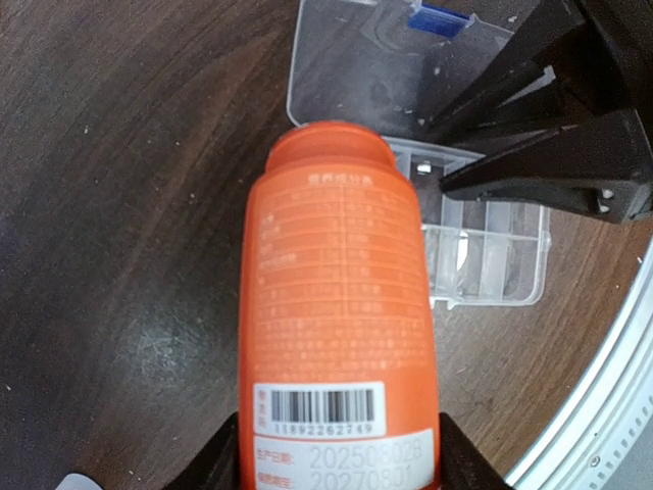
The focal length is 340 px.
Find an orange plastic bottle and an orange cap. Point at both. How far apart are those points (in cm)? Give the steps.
Orange plastic bottle: pixel (339, 377), depth ≈ 6.5 cm
Orange cap: pixel (328, 138), depth ≈ 9.0 cm
Difference across the image ≈ 5.6 cm
Depth difference = 9.0 − 6.5 = 2.5 cm
Distance = √(difference across the image² + depth difference²) = √(5.6² + 2.5²) = 6.1 cm
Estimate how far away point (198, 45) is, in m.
0.14
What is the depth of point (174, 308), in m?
0.14
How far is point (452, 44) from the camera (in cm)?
15.3
